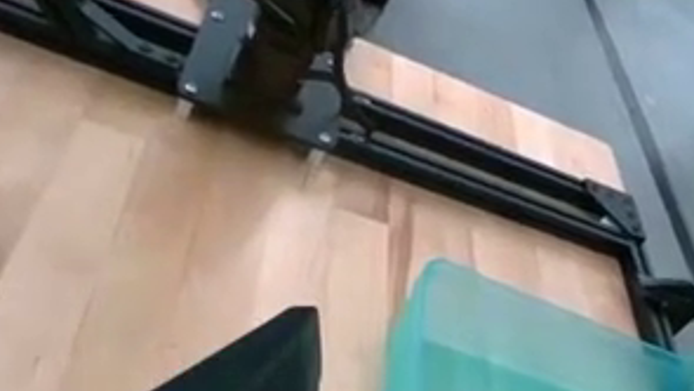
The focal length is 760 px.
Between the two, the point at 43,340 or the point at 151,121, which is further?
the point at 151,121

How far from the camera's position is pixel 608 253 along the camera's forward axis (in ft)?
2.303

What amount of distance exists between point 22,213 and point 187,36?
21.8cm

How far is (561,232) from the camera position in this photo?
0.687 m

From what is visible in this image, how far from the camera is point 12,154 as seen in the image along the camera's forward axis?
0.513 meters

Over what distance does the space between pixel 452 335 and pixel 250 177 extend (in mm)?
190

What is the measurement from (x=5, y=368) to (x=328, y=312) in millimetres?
195

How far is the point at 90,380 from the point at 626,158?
8.313 feet

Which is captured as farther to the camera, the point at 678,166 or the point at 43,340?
the point at 678,166

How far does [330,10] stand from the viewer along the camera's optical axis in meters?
0.552

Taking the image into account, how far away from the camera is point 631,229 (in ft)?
2.323

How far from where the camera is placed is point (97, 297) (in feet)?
1.519

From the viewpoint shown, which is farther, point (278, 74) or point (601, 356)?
point (278, 74)

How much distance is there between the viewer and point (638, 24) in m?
3.623

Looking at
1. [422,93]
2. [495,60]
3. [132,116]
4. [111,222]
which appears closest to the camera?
[111,222]

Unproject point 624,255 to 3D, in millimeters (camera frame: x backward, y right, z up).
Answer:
(-695, 262, -57)

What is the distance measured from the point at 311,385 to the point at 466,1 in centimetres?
306.4

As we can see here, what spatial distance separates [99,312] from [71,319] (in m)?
0.015

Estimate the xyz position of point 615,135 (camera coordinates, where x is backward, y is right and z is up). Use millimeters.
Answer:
(-2753, 1000, 224)

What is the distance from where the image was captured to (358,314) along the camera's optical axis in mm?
532

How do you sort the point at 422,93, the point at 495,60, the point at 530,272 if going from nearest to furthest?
the point at 530,272 < the point at 422,93 < the point at 495,60

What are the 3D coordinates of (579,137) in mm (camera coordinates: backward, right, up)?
(-831, 261, 65)

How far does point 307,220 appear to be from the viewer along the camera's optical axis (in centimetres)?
57.5
